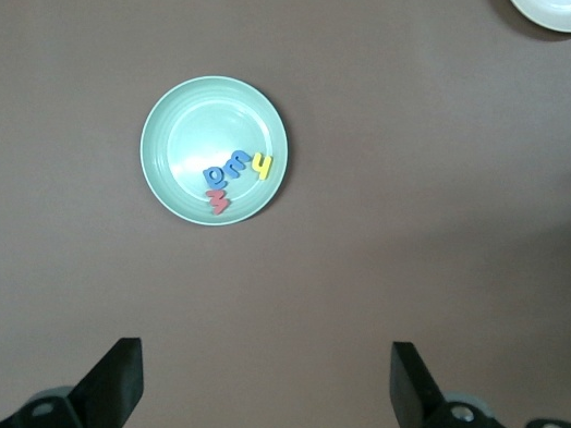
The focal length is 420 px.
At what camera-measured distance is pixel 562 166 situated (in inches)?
22.34

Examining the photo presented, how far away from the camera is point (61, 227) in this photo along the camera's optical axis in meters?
0.612

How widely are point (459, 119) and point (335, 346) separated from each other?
0.363m

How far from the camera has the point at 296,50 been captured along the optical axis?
22.48 inches

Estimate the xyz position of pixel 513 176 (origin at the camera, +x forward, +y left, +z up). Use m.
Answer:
(0.572, -0.315, 0.051)

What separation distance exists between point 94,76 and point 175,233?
248 mm

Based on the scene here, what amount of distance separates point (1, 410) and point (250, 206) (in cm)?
48.8

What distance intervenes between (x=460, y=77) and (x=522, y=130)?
112 millimetres

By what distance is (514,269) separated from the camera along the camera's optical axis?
585 mm

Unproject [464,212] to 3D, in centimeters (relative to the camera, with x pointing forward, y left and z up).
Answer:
(58.0, -24.9, 0.2)

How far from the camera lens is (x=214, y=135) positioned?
58.4cm

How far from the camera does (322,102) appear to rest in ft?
1.890

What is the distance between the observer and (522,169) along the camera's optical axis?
570 millimetres

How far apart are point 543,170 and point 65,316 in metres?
0.711

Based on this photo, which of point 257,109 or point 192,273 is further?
point 192,273

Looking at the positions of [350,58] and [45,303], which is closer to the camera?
[350,58]

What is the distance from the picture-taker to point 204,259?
606mm

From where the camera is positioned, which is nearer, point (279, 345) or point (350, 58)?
point (350, 58)

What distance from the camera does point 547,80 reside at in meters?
0.557

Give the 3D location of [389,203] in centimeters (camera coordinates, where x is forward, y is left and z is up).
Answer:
(58.4, -14.5, 1.5)

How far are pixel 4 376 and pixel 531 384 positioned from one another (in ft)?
2.527
